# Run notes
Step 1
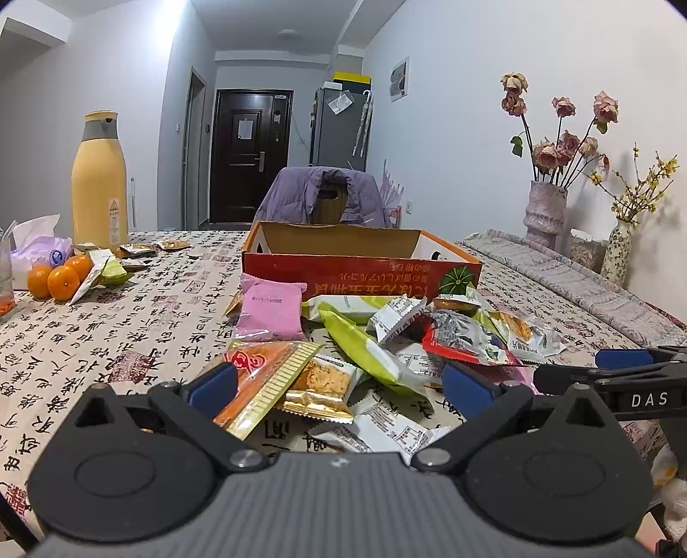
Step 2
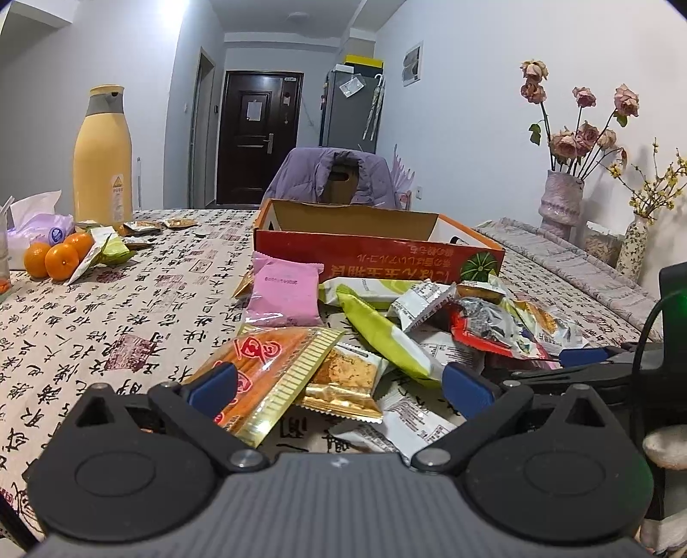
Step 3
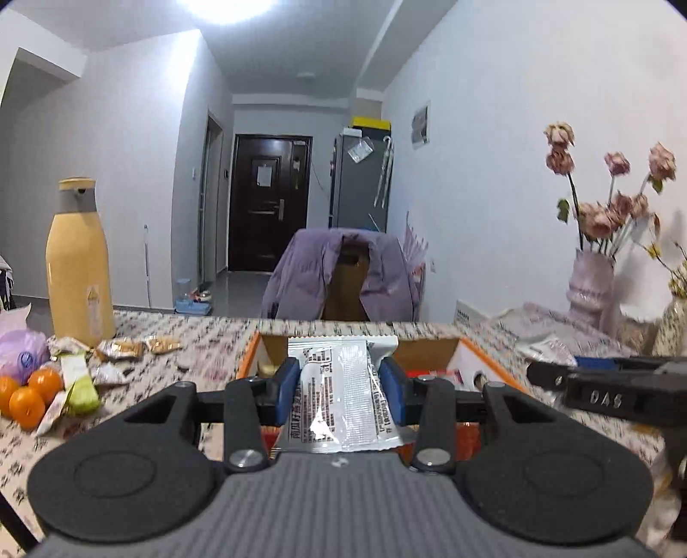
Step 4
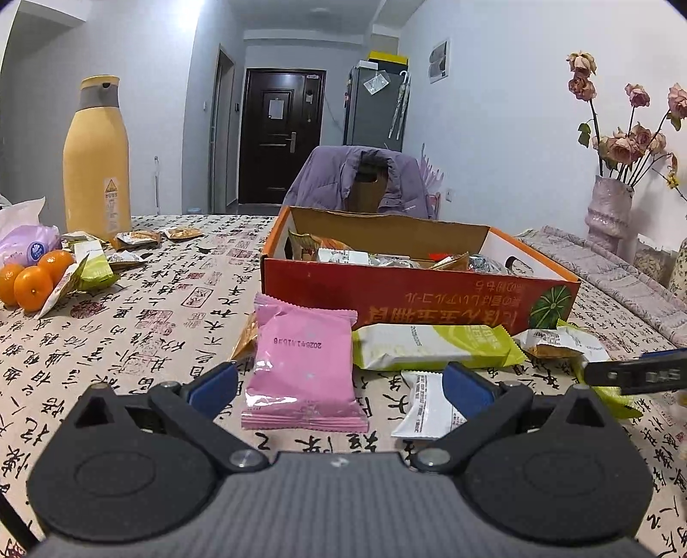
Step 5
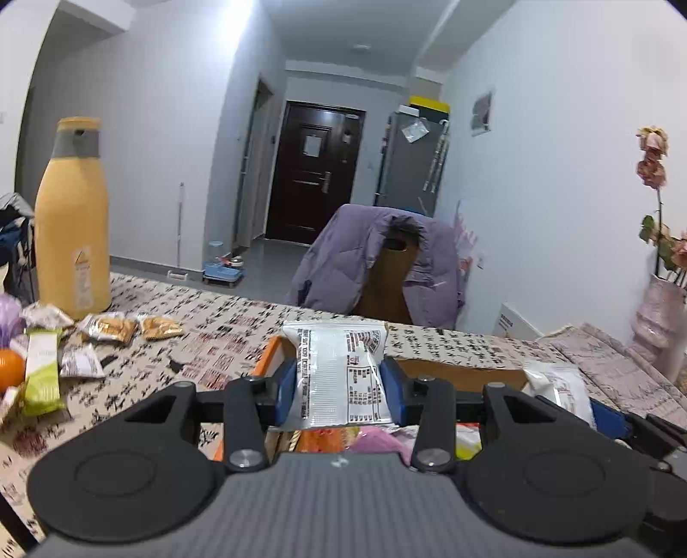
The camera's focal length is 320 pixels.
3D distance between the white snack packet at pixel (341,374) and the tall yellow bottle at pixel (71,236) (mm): 454
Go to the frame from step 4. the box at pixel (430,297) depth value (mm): 265
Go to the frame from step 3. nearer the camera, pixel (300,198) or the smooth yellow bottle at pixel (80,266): smooth yellow bottle at pixel (80,266)
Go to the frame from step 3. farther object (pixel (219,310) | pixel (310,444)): pixel (219,310)
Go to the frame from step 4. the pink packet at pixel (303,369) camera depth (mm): 188
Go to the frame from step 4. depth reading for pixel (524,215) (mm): 1190
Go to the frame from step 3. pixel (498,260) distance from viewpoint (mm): 1326
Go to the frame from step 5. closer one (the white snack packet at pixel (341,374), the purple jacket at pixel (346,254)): white snack packet
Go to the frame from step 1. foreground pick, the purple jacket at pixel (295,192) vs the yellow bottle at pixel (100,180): yellow bottle
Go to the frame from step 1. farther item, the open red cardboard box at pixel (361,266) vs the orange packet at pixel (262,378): open red cardboard box
